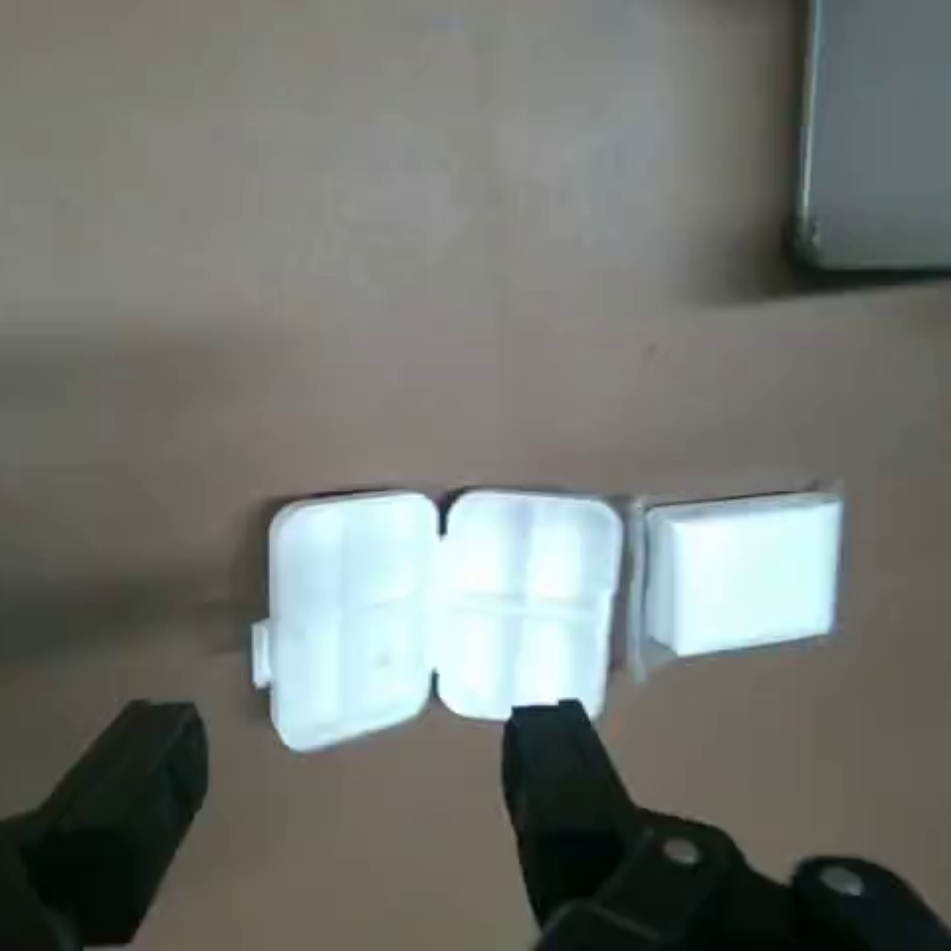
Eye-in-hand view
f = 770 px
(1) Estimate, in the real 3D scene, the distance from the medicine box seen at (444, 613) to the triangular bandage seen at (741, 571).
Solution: 14.2 cm
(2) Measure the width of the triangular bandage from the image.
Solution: 9.9 cm
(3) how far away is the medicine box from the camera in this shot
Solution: 34.7 cm
